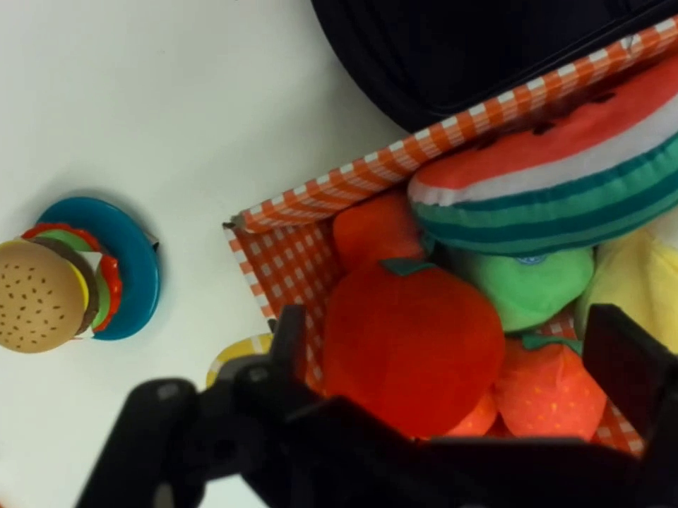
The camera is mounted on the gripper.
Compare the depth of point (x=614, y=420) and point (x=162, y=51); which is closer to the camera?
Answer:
point (x=614, y=420)
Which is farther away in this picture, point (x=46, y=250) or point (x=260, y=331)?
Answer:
point (x=260, y=331)
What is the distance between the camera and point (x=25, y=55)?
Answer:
329 mm
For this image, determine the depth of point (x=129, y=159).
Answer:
333 mm
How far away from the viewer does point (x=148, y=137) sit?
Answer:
326 mm
